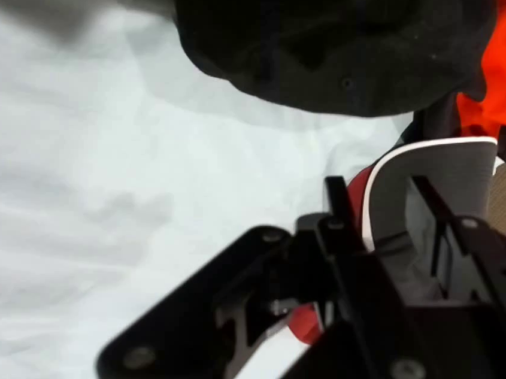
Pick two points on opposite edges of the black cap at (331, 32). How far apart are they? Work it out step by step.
Actual size ≈ 16.6 cm
Opposite edges: (179, 32), (491, 32)
Size in the image = 491 - 179 = 312 px
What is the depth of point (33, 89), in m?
0.250
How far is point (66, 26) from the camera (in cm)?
23.8
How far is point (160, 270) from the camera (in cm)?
36.7
